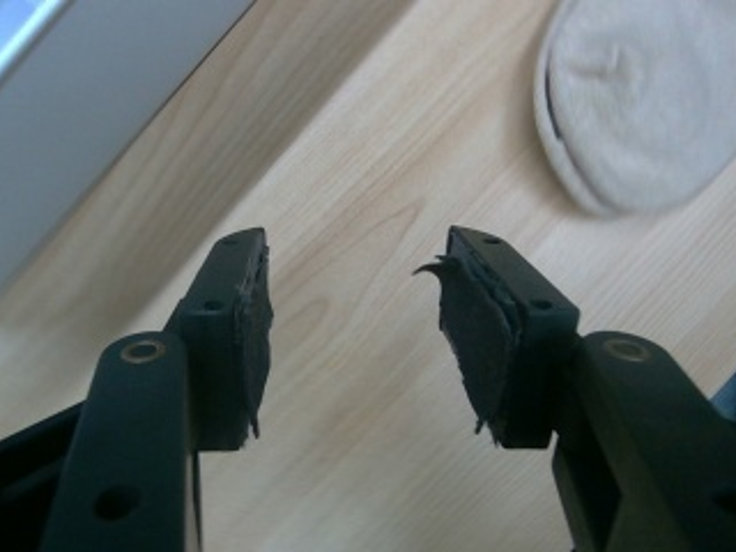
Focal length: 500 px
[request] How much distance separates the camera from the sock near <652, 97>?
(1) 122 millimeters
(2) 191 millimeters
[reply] (2) 191 millimeters
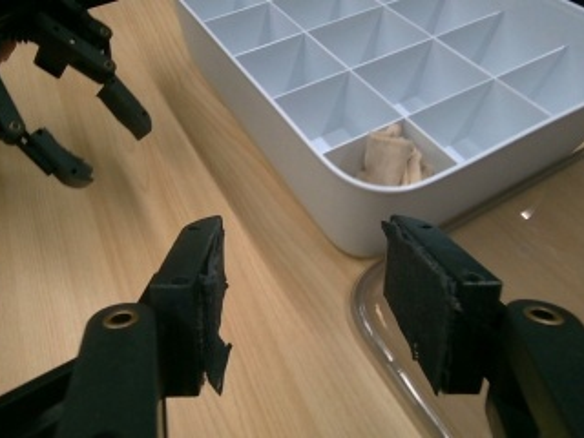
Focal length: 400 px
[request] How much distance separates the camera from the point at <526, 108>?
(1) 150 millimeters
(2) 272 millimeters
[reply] (2) 272 millimeters
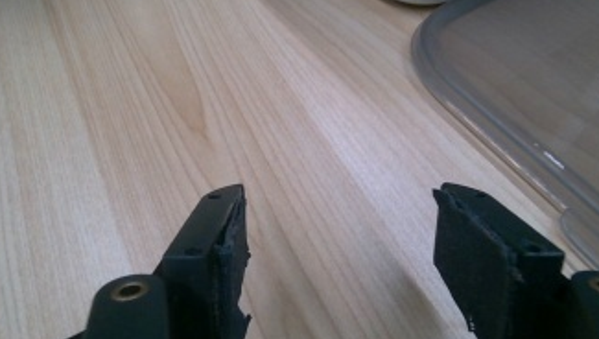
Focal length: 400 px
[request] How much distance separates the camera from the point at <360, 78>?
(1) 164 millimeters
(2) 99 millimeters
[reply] (1) 164 millimeters
